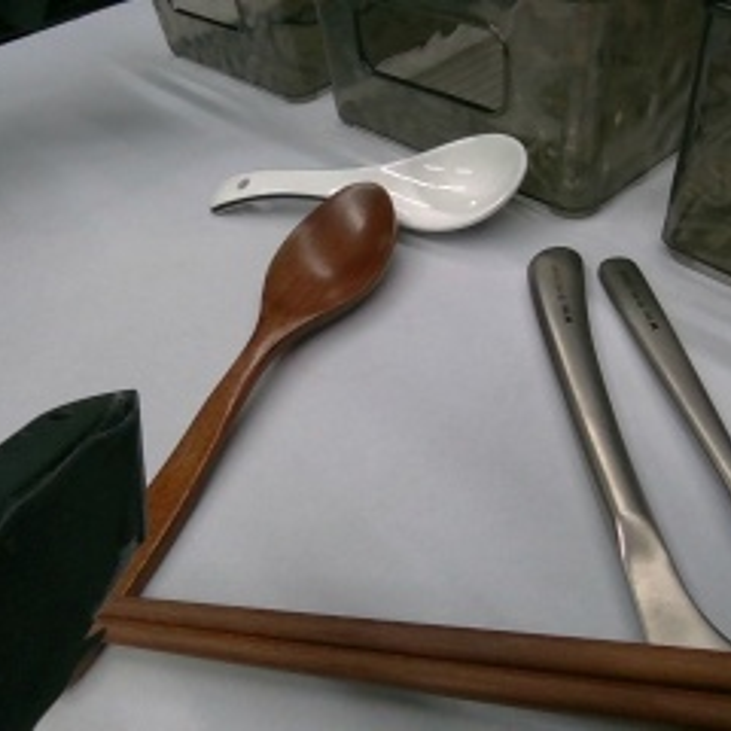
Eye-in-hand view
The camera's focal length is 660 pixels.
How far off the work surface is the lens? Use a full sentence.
The lens's height over the work surface is 14.4 centimeters.

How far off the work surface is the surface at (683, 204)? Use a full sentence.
Measured up from the work surface, the surface at (683, 204) is at 2.1 centimeters.

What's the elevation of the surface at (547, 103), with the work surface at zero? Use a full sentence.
Relative to the work surface, the height of the surface at (547, 103) is 4.0 centimeters.

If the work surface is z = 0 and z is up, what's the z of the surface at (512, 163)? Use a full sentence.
The surface at (512, 163) is 2.2 centimeters above the work surface.

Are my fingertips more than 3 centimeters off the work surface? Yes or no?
Yes.

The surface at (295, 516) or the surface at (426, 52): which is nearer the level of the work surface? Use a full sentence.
Of the surface at (295, 516) and the surface at (426, 52), the surface at (295, 516) is lower.

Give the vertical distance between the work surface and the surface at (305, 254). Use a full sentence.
Relative to the work surface, the height of the surface at (305, 254) is 1.6 centimeters.

